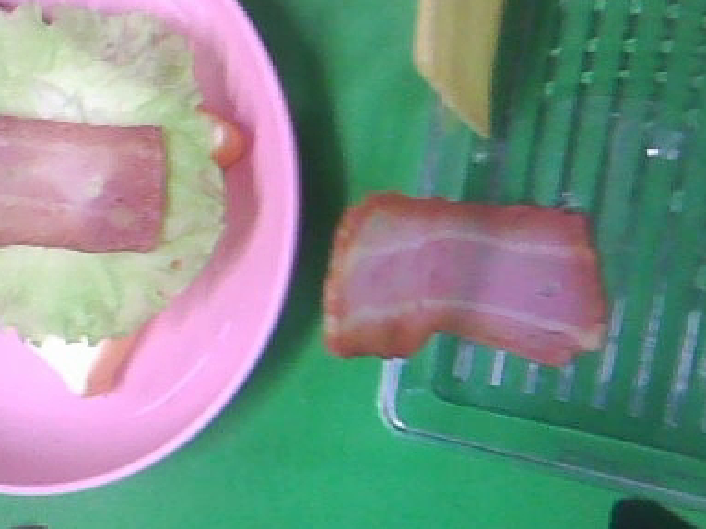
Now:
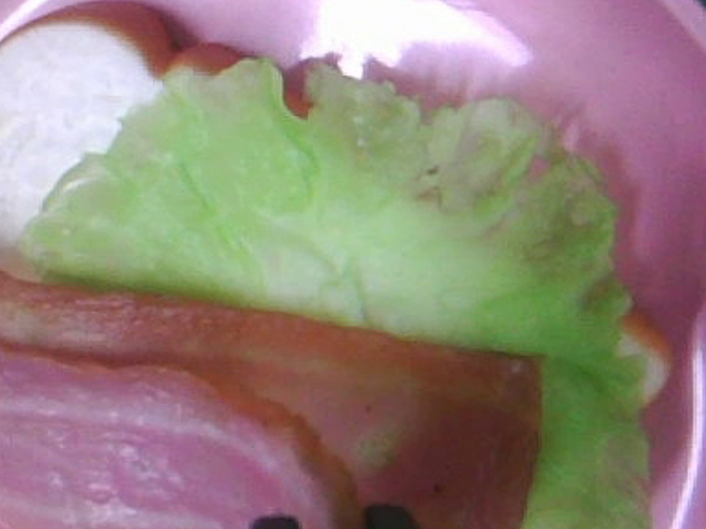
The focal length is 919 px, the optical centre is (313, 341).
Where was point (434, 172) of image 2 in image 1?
[111, 46]
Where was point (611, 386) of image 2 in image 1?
[198, 140]
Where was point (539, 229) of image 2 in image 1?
[161, 69]
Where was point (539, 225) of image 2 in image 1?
[160, 67]
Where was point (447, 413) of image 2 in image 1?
[117, 156]
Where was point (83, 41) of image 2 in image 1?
out of view
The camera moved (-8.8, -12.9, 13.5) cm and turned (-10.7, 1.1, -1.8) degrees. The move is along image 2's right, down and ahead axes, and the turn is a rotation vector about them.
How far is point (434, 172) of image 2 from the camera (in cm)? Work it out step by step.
Match in image 1: (111, 46)
Lens distortion: small
Corrected for the turn = (111, 46) rotated by (10.7, -1.1, 1.8) degrees = (88, -167)
Parallax in x = 88 − 434 = -346 px
Pixels from centre = 88 − 313 = -225 px
Depth = (focal length × move right − pixels from centre × move ahead) ÷ parallax = (919 × (-8.8) − (-225) × 13.5) ÷ (-346) = (-8087.2 − (-3037.5)) ÷ (-346) = -5049.7 ÷ (-346) = 14.6 cm
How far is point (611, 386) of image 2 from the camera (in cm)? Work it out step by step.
Match in image 1: (198, 140)
Lens distortion: small
Corrected for the turn = (198, 140) rotated by (10.7, -1.1, 1.8) degrees = (182, -55)
Parallax in y = -55 − 386 = -441 px
Pixels from centre = -55 − 341 = -396 px
Depth = (focal length × move down − pixels from centre × move ahead) ÷ parallax = (919 × (-12.9) − (-396) × 13.5) ÷ (-441) = (-11855.1 − (-5346)) ÷ (-441) = -6509.1 ÷ (-441) = 14.8 cm
